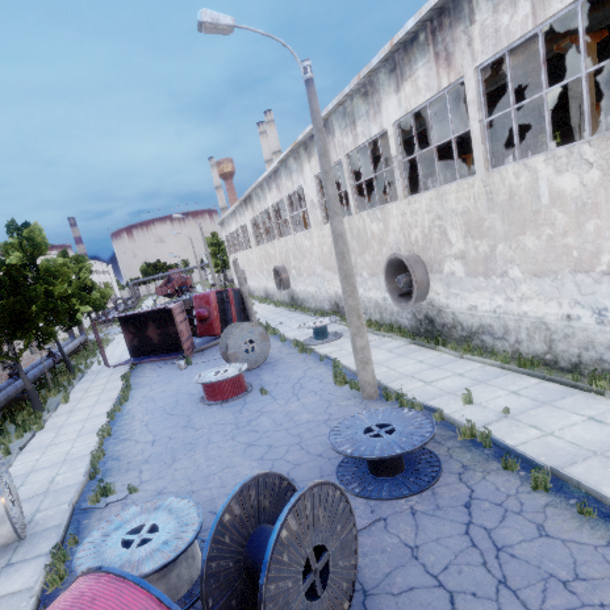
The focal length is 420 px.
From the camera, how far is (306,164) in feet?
79.8

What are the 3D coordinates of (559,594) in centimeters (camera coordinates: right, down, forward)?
(305, 352, 510)

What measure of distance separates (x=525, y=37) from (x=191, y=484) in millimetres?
12817

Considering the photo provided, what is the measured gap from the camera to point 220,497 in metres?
8.48

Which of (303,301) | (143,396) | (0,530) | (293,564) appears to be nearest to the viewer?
(293,564)

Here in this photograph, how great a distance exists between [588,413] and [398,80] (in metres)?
11.7

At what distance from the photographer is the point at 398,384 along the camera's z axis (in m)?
12.9

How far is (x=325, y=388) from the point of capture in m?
13.9

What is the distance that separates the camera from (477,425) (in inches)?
375

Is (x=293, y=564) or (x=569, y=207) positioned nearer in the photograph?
(x=293, y=564)

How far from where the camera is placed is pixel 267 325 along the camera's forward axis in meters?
27.2

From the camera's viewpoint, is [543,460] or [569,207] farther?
[569,207]

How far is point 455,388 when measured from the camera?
1182 cm

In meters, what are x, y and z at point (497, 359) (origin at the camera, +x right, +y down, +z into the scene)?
(5.51, 1.66, 12.77)

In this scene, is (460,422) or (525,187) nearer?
(460,422)

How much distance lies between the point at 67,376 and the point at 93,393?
19.4 feet

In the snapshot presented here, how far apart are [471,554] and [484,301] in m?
9.10

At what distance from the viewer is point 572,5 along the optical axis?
9772mm

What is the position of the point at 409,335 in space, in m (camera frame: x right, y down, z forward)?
(4.16, 1.35, 17.63)

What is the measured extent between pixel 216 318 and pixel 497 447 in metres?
19.8

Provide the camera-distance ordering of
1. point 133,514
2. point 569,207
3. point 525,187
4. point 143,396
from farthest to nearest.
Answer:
point 143,396
point 525,187
point 569,207
point 133,514

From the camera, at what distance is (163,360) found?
79.4 ft

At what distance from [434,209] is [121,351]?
25.7m
